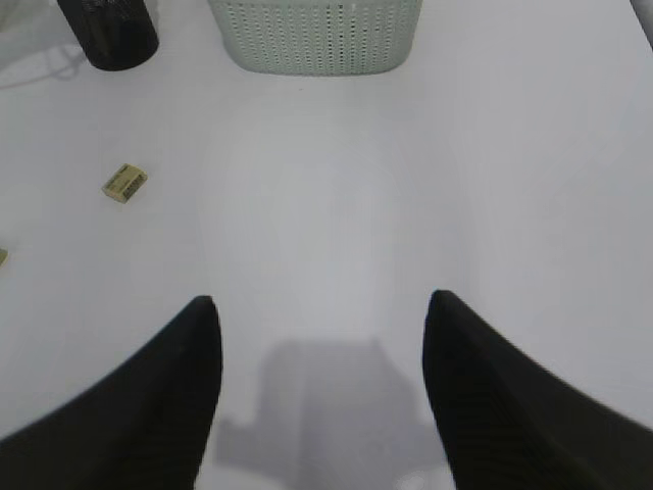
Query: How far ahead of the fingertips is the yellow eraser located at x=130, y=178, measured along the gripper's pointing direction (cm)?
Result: 30.6
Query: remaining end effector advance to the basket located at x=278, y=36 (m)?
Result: 0.392
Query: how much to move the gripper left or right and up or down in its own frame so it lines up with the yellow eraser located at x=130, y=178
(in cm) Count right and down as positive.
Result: [-15.7, 6.5]
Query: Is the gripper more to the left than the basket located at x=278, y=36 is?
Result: Nope.
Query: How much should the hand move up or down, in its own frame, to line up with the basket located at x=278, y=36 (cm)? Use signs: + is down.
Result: -4.1
